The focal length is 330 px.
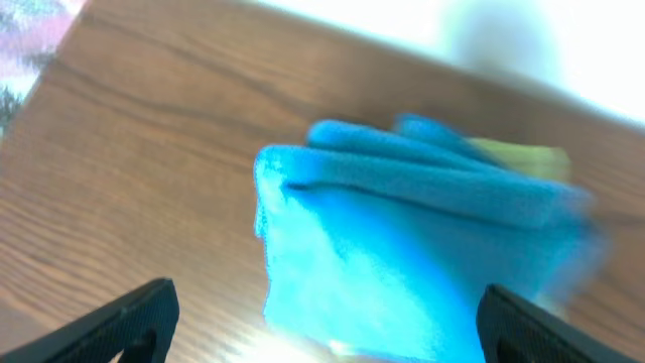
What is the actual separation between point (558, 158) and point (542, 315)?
24.9 centimetres

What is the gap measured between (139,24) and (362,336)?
0.372m

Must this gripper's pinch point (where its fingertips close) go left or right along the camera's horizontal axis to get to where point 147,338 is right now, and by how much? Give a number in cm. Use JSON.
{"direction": "left", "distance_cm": 4.4}

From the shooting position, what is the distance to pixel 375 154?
0.631 feet

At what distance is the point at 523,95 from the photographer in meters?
0.284

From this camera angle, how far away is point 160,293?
0.087m

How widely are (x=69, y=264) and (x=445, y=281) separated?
1.061 feet

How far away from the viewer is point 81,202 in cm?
30.8

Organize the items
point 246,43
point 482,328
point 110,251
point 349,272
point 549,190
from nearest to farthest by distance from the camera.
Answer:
point 482,328
point 549,190
point 349,272
point 110,251
point 246,43

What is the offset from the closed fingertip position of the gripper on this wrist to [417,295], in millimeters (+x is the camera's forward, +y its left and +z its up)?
(84, -52, -29)

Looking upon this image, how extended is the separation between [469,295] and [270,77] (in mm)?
251

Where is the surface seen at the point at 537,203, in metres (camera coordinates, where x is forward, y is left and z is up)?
(0.158, -0.104, -0.010)

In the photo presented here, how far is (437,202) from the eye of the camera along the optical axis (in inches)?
6.70

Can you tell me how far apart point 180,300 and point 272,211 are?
0.480 feet

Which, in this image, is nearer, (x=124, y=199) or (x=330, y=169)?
(x=330, y=169)

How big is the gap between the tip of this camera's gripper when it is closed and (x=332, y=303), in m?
0.112

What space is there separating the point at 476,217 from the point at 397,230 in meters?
0.040

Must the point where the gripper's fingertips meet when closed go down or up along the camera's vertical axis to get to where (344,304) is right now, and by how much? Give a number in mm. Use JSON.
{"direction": "down", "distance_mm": 40}

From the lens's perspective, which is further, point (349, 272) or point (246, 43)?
point (246, 43)

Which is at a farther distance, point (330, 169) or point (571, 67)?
point (571, 67)

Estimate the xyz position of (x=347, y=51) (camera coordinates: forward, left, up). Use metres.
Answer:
(0.311, -0.021, 0.124)

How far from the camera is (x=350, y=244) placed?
0.190 metres

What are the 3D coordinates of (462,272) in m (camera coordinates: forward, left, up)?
(0.170, -0.071, -0.047)

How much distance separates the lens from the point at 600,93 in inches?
10.81

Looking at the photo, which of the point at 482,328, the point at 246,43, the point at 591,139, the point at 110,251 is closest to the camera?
the point at 482,328

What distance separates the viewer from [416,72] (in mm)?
299

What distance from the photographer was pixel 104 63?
0.340 meters
